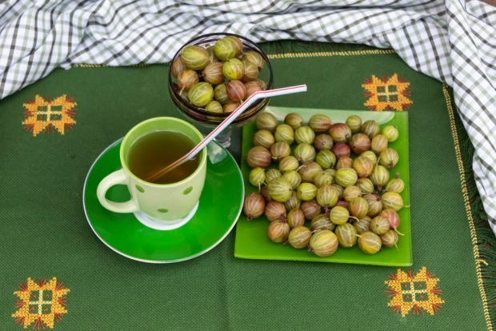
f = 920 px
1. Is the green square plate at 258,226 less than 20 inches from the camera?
nope
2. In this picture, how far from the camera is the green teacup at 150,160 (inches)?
about 33.4 inches
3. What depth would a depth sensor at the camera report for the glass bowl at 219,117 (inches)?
about 33.3 inches
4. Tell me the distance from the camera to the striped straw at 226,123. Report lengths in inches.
about 32.2 inches
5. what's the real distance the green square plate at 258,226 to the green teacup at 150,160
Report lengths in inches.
about 5.2 inches
